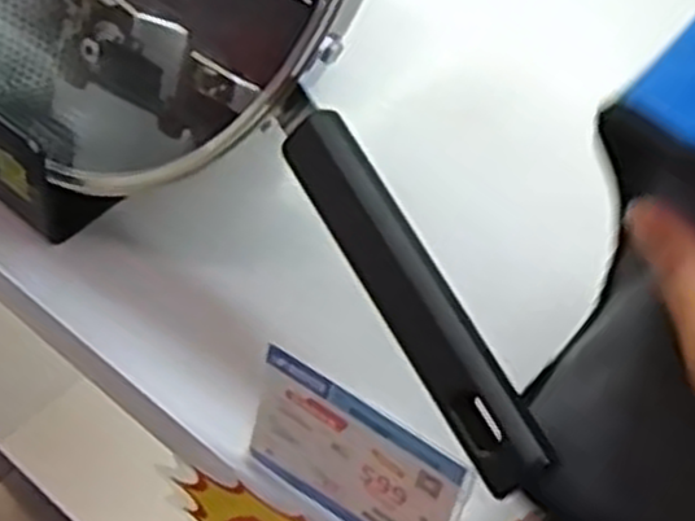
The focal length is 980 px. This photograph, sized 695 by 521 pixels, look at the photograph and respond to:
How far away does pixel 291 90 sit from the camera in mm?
416

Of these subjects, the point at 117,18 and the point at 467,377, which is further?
the point at 117,18

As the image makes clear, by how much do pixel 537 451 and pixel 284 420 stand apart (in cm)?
11.5

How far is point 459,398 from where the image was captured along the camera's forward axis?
0.361 metres

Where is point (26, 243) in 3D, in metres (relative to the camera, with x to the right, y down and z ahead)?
(-0.175, -0.010, 0.526)

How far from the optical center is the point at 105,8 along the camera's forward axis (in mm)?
605

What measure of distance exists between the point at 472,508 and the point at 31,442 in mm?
643

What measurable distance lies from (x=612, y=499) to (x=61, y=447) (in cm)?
67.6

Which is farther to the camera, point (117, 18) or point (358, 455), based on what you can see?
point (117, 18)

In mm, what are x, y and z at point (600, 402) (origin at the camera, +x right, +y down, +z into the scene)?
(91, 51, 360)

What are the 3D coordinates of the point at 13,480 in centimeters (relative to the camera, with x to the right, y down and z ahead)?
(-34.9, 23.0, 99.9)

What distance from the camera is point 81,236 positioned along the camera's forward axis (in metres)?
0.525

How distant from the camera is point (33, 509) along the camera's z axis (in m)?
0.983

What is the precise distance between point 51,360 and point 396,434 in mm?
617

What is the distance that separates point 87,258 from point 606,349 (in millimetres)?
285

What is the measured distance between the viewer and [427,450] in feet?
1.238

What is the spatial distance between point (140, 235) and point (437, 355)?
22.7 cm

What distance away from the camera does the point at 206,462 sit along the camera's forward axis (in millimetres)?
434

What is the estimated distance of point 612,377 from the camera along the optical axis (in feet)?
1.179

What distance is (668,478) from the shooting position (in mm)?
341
